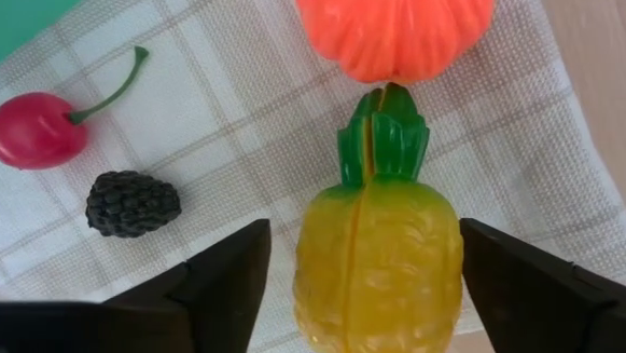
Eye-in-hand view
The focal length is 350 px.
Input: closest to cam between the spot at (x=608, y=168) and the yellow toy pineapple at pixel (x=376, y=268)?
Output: The yellow toy pineapple at pixel (x=376, y=268).
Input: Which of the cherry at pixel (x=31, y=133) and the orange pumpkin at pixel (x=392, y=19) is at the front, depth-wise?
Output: The orange pumpkin.
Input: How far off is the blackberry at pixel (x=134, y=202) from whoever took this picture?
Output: Roughly 4.4 inches.
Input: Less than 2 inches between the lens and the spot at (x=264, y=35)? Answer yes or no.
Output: No.
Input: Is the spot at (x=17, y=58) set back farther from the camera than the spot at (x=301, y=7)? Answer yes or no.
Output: Yes.
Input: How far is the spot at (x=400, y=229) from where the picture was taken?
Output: Roughly 3.2 inches.
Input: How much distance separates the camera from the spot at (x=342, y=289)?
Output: Roughly 3.2 inches.
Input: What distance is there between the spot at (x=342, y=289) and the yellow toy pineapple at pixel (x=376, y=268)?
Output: Roughly 0.4 inches.
